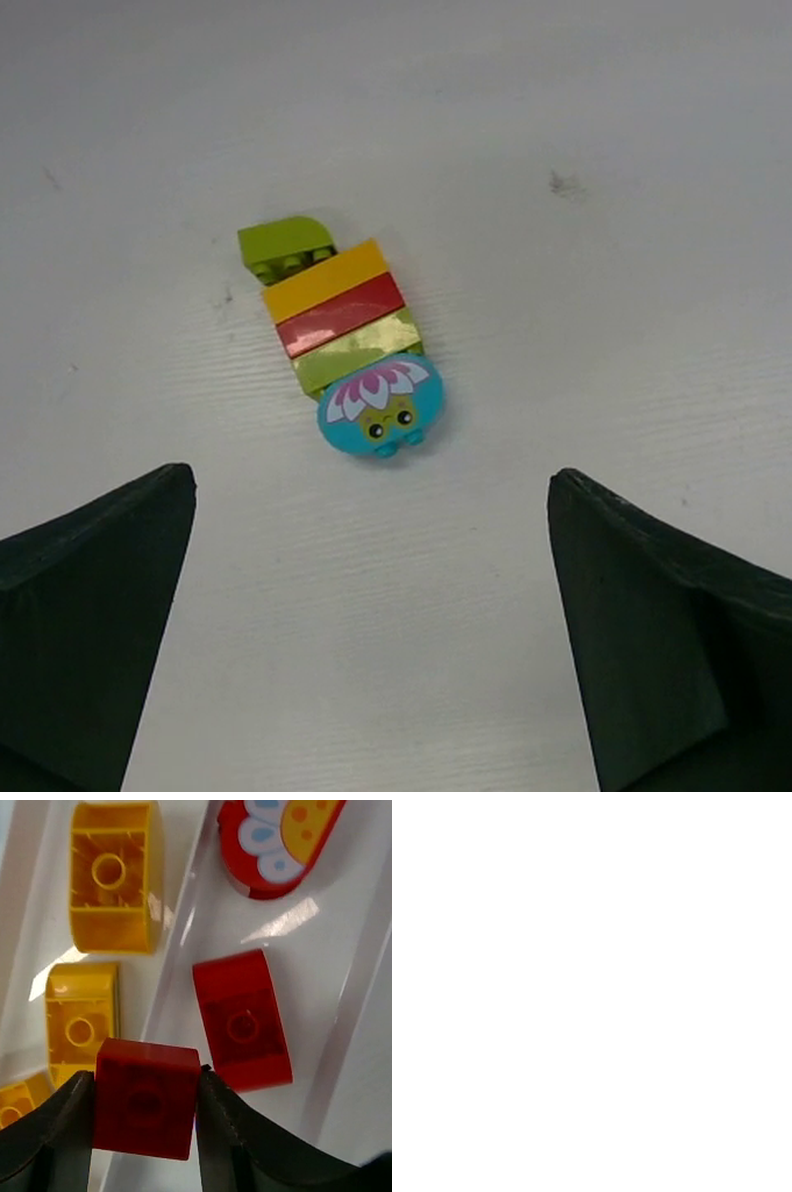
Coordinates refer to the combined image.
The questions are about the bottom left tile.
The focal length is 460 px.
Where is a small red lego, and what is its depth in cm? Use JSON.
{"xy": [147, 1098], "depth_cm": 13.8}
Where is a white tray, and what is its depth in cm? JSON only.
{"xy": [26, 913], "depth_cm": 22.7}
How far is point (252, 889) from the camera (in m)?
0.20
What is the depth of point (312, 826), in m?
0.17
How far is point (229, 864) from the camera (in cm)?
17.8
